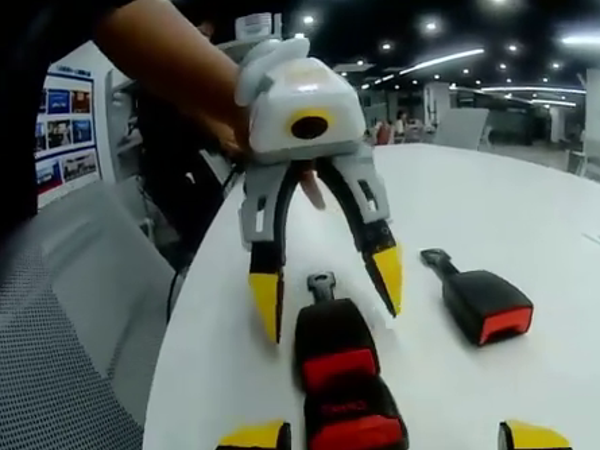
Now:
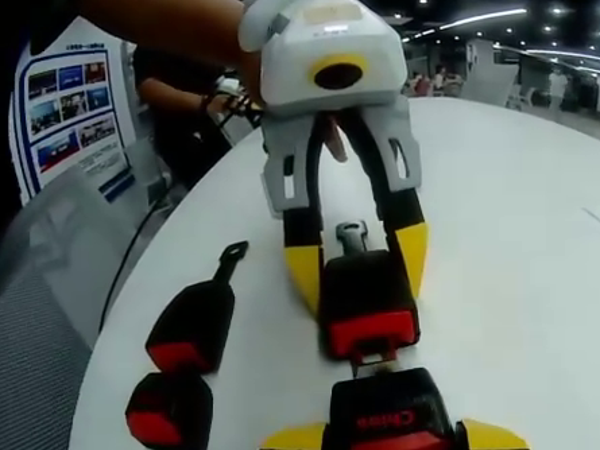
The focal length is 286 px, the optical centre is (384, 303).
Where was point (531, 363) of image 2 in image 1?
[588, 333]
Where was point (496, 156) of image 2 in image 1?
[496, 200]
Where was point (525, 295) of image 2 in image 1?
[566, 297]
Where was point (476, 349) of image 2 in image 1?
[556, 330]
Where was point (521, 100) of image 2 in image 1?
[483, 140]
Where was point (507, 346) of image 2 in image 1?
[572, 326]
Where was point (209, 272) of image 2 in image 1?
[298, 300]
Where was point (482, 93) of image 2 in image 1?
[451, 138]
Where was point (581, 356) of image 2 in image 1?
out of view
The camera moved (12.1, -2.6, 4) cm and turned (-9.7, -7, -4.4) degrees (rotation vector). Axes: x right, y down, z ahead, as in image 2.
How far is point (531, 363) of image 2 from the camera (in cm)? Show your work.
Match in image 1: (588, 333)
Lens distortion: too large to triangulate
Estimated depth ~ 14.7 cm
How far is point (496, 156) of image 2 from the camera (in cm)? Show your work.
Match in image 1: (496, 200)
Lens distortion: too large to triangulate
Estimated depth ~ 42.5 cm
